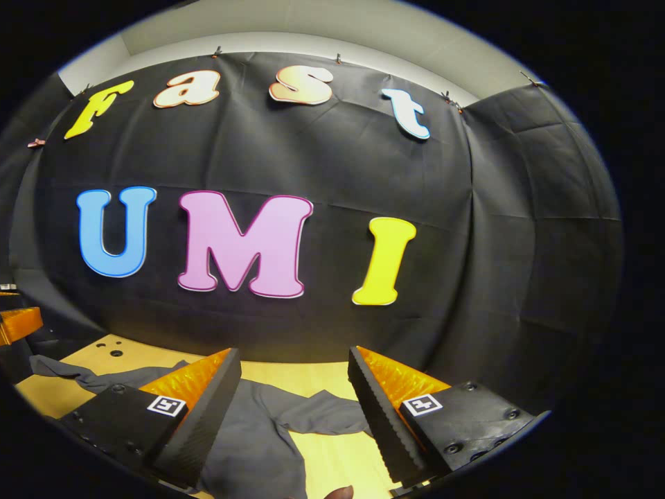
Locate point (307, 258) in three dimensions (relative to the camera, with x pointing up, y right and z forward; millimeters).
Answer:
(-27, -69, 608)

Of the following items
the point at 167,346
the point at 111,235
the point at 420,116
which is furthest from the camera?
the point at 420,116

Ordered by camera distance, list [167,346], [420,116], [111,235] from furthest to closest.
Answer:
1. [420,116]
2. [167,346]
3. [111,235]

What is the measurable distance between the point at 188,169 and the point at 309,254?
1.433 ft

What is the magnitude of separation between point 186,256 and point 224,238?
12.1 cm

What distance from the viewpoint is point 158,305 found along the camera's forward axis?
0.497m

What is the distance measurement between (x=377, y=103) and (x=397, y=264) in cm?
64.9

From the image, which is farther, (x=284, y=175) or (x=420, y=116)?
(x=420, y=116)

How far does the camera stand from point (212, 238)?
0.513 meters

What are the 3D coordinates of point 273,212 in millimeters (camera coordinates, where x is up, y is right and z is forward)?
(111, -150, 557)

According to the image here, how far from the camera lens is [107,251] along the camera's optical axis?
1.298 feet

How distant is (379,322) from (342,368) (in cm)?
22.7

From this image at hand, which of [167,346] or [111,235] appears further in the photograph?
[167,346]

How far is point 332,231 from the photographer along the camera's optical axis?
0.622 m

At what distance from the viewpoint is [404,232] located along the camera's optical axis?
0.690 m

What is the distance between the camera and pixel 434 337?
2.656 feet

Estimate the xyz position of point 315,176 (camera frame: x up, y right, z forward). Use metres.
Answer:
(0.232, -0.041, 0.591)

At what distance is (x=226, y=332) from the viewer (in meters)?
0.581

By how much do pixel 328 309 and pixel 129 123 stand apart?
0.980 m

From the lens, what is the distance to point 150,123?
0.412 metres

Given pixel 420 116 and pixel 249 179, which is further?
pixel 420 116

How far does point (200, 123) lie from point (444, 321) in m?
1.197

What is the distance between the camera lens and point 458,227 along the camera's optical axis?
0.788 metres
